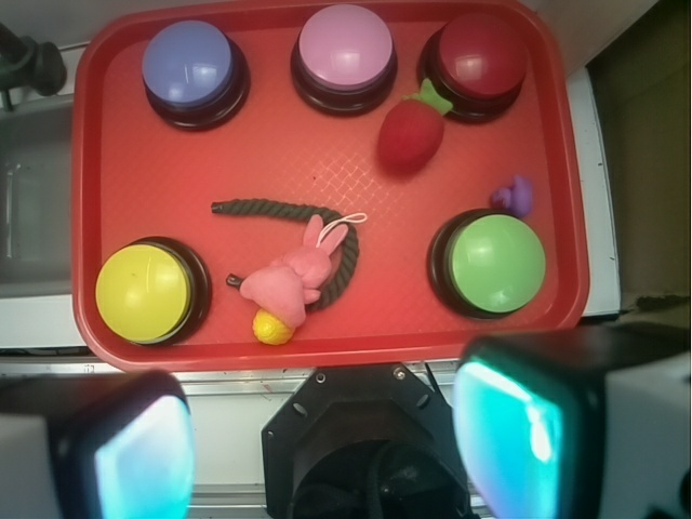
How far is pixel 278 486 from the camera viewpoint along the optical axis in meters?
0.253

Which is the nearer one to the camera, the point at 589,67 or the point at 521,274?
the point at 521,274

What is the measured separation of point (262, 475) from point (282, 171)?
242mm

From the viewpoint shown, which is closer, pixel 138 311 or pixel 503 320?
pixel 138 311

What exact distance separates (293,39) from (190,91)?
10.0 centimetres

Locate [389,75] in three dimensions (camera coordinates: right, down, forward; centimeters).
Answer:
(4.8, -14.8, 27.4)

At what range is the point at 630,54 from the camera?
0.863ft

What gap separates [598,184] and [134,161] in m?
0.396

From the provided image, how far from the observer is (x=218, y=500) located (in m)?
0.271

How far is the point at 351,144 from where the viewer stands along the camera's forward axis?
0.289 m

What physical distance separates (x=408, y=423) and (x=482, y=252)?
0.420 feet

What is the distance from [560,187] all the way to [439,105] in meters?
0.122

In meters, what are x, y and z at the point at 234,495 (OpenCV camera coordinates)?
(-0.075, 0.182, 0.272)

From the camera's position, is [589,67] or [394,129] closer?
[394,129]

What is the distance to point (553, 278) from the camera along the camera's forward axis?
289mm

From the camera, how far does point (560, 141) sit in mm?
282

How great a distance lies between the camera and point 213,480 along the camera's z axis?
272 millimetres

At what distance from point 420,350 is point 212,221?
0.190 meters

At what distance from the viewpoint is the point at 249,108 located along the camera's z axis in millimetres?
289

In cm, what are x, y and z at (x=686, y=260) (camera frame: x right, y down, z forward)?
(27.3, -0.4, 24.4)

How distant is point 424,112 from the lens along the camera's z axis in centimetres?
24.9
